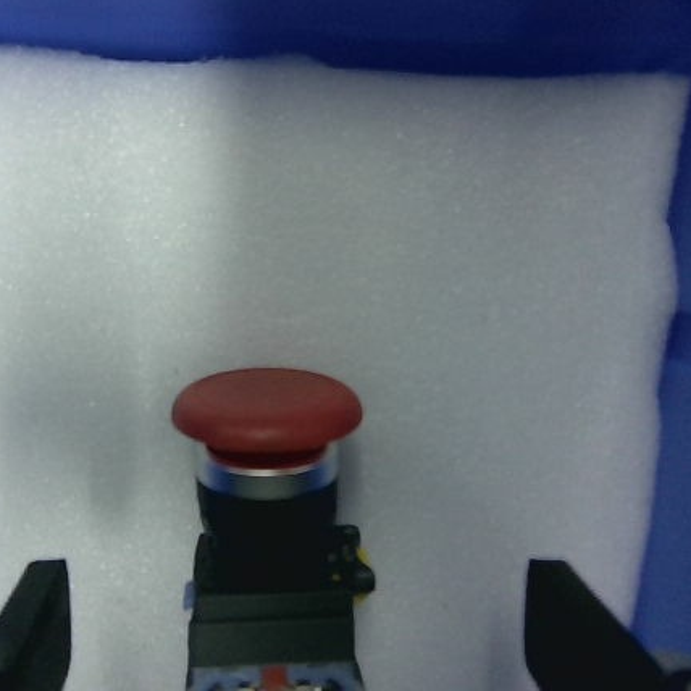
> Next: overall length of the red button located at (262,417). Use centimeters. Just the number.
4.2
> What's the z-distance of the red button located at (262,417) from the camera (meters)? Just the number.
0.161
